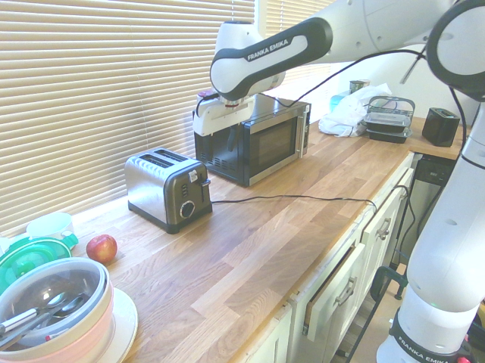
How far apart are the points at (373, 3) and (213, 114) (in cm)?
41.0
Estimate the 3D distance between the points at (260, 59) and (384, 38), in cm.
19.8
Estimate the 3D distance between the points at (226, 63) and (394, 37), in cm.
28.4
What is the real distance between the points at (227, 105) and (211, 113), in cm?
5.2
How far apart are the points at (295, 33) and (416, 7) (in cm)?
16.8
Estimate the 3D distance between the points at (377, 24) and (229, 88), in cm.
27.0
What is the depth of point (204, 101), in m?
0.715
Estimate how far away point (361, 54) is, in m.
0.497
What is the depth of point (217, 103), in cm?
74.2
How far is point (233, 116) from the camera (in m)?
0.805
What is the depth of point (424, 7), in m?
0.410
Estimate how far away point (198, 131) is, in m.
0.747
